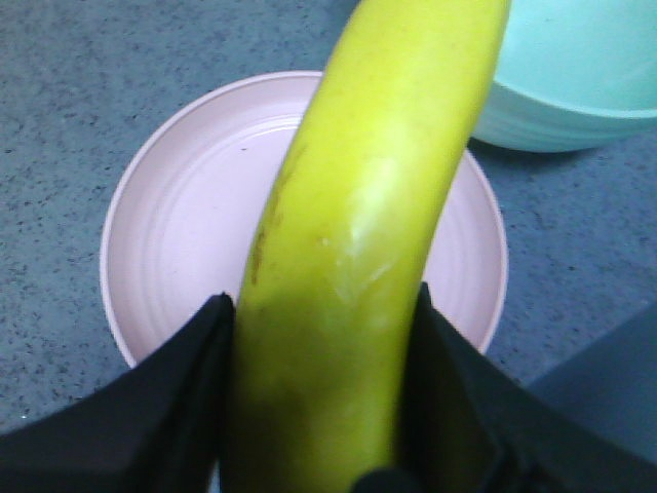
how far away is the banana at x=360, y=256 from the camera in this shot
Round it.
10cm

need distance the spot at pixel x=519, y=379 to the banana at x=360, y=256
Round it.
20cm

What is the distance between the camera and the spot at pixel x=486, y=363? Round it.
9cm

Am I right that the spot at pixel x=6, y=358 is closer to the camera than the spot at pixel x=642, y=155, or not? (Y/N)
Y

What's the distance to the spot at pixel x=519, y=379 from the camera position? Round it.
26cm

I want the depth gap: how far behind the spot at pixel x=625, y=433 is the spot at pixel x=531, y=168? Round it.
5cm

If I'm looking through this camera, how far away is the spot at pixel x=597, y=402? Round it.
26cm

